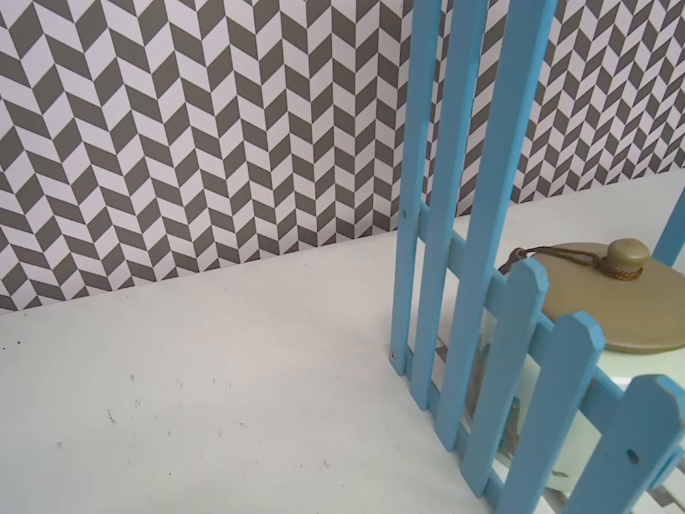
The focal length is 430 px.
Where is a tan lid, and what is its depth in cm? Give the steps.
Position in the image: (648, 310)
Edge pixels: (618, 240), (627, 352)
Size in the image = √((627 − 618)² + (352 − 240)²) = 112 px
True size ≈ 6.3 cm
Depth = focal length × true size ÷ size in the image = 430 × 6.3 ÷ 112 = 24.2 cm
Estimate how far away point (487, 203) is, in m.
0.218
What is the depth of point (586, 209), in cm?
59.2
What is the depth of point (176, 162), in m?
0.467
